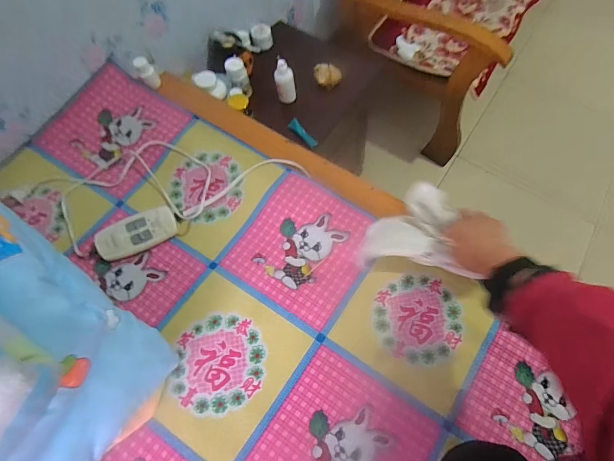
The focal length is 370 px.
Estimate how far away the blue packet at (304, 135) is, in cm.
85.8
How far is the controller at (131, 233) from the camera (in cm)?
59.7
